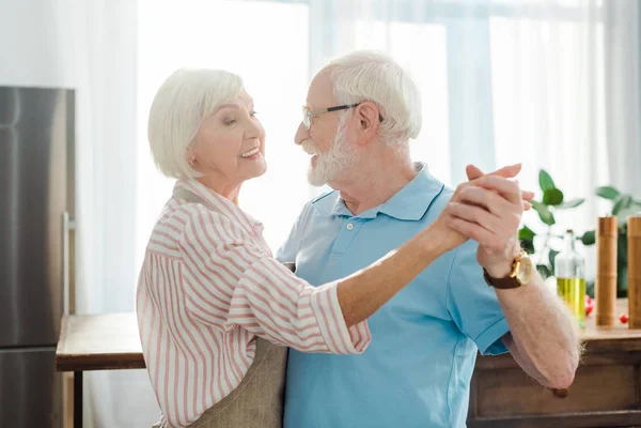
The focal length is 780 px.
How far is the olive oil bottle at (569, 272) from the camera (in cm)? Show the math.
Edge pixels: (570, 229), (577, 324)
True span: about 30.5 cm
Span in the image = sqrt((577 - 570)^2 + (324 - 229)^2) = 95 px
Depth = focal length * true span / span in the image = 780 * 30.5 / 95 = 250.4 cm
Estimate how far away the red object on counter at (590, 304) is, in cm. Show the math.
Edge pixels: (587, 294), (587, 316)
True span: about 7.9 cm
Span in the image = 316 - 294 = 22 px
Depth = focal length * true span / span in the image = 780 * 7.9 / 22 = 280.1 cm
